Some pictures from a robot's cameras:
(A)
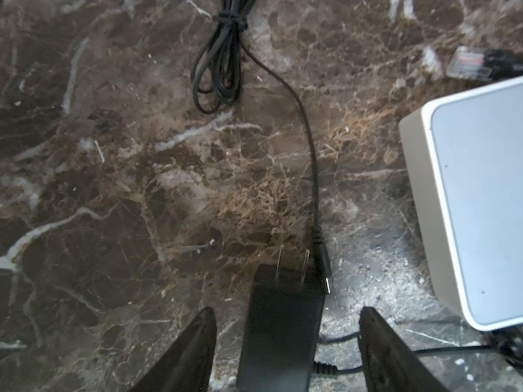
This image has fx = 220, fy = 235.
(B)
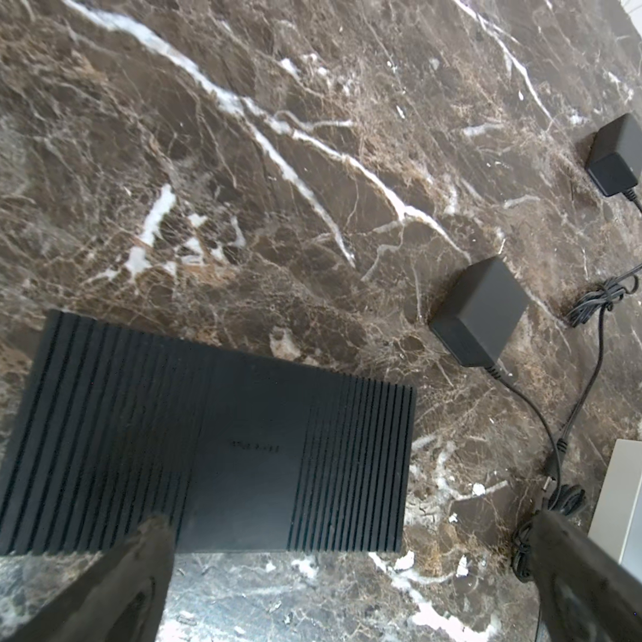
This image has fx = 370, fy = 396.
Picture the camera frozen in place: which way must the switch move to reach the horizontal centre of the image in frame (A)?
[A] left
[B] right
A
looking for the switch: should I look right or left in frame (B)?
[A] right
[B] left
B
